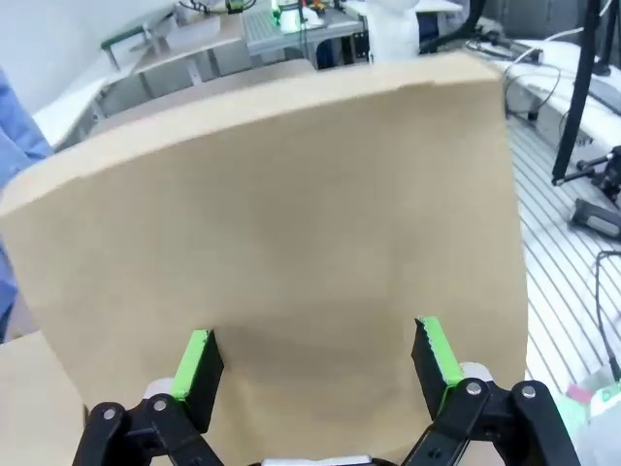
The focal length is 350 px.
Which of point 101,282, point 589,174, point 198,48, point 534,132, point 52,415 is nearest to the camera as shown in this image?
point 101,282

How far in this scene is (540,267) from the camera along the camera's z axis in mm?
484

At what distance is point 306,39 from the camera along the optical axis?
160.0 centimetres

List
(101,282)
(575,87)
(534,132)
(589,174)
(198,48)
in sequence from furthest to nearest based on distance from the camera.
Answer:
1. (198,48)
2. (534,132)
3. (589,174)
4. (575,87)
5. (101,282)

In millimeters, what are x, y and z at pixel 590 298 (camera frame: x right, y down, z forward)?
(444, 96, 426)

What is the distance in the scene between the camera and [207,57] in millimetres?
2079

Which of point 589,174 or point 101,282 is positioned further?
point 589,174

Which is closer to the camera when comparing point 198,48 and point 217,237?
point 217,237

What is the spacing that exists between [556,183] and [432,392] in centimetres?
52.8

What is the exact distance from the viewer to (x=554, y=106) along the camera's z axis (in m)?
0.640

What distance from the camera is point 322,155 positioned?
116 mm

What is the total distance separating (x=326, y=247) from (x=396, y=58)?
2.249ft

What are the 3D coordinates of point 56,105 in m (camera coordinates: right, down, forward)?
(-1.031, -0.540, 1.094)

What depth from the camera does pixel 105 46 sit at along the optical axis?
4.298ft

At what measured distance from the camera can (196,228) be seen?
0.118m

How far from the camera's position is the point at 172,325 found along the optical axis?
0.131 metres

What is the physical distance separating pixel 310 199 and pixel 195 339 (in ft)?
0.228

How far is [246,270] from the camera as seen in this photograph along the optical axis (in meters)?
0.128

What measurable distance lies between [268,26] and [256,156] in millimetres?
2065

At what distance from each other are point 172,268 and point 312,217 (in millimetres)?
55

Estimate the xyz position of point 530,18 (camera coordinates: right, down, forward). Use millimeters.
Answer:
(1777, -1771, 2043)

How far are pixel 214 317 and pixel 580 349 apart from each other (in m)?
0.506

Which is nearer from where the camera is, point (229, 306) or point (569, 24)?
point (229, 306)
